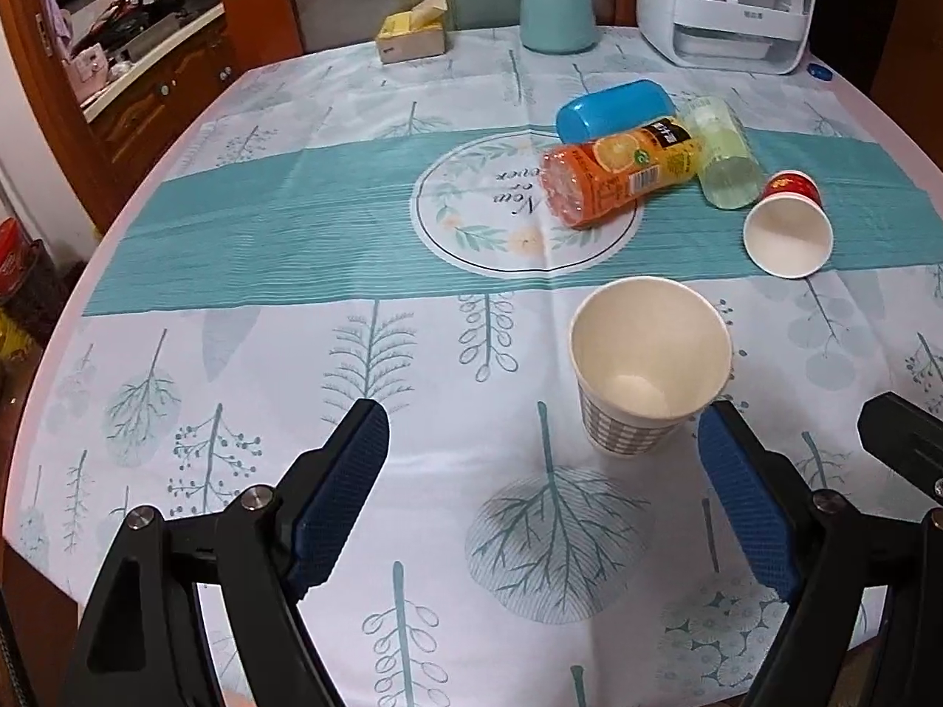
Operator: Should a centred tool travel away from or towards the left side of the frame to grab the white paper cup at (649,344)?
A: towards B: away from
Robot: B
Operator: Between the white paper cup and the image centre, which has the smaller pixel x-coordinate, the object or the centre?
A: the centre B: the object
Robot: A
